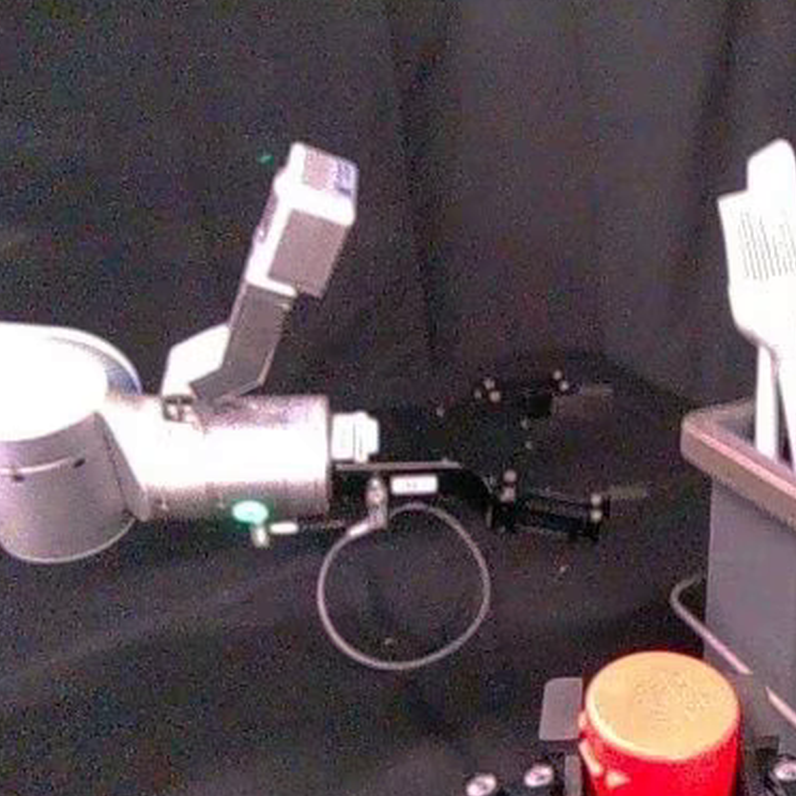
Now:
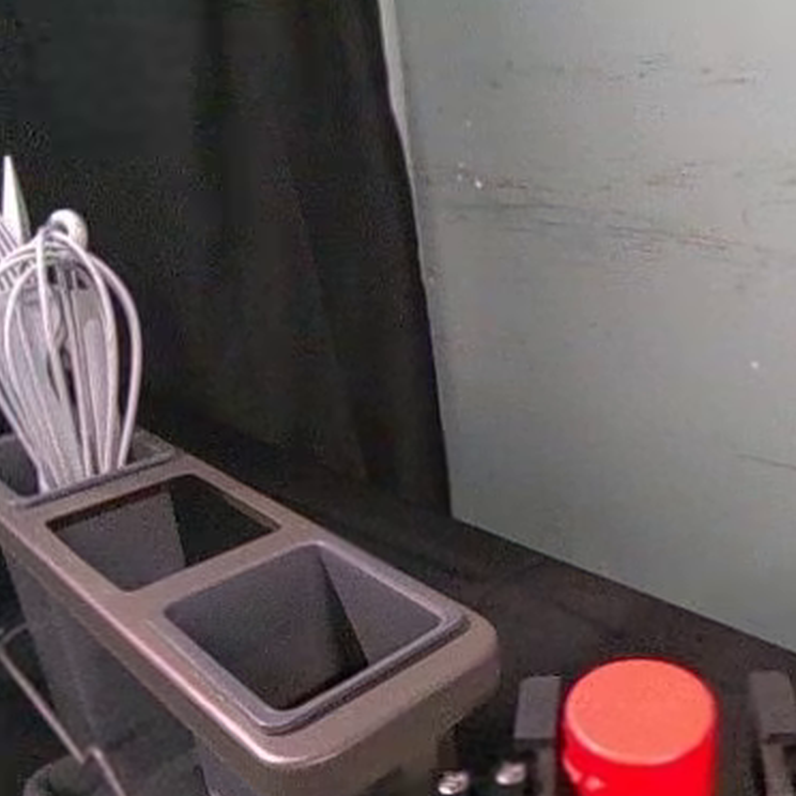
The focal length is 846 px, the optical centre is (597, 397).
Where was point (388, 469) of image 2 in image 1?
out of view
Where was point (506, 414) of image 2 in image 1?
out of view
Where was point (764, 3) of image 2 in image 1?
out of view
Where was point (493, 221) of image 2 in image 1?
out of view
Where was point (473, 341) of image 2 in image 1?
out of view
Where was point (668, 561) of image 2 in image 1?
out of view
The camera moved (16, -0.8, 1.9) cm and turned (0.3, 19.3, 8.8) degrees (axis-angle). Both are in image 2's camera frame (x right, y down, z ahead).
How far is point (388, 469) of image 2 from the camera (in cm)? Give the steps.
In image 1: out of view, so can't triangulate
Estimated depth ~ 98.7 cm
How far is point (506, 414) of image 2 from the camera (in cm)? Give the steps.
In image 1: out of view, so can't triangulate
Estimated depth ~ 95.7 cm
